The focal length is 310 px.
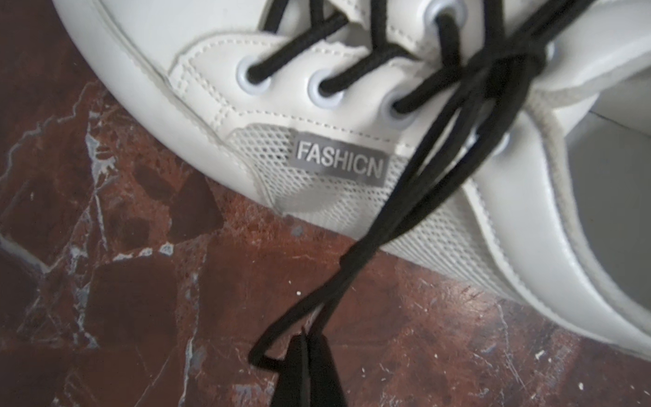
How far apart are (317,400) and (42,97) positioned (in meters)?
0.15

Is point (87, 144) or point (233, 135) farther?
point (87, 144)

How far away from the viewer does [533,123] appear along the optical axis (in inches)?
2.65

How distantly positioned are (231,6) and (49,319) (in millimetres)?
156

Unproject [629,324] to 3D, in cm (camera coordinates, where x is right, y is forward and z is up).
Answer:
(7.1, 7.9, -2.6)

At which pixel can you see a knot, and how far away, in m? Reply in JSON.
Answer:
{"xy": [499, 64], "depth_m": 0.063}

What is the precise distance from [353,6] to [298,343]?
85 millimetres

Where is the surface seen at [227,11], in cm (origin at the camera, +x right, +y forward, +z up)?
(-2.7, 7.9, 4.9)

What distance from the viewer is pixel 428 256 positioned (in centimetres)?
9.4

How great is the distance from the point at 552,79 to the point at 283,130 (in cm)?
6.1

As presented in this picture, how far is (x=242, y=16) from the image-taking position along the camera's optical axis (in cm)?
7.9

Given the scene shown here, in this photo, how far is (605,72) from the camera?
0.208ft

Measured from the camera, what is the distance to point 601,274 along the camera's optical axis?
7.7 cm

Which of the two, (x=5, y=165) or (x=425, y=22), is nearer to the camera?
(x=425, y=22)

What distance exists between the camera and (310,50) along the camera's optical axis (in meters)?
0.08

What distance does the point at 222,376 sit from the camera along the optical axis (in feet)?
0.50

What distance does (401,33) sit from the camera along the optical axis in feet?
0.24

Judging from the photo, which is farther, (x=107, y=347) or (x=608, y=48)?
(x=107, y=347)
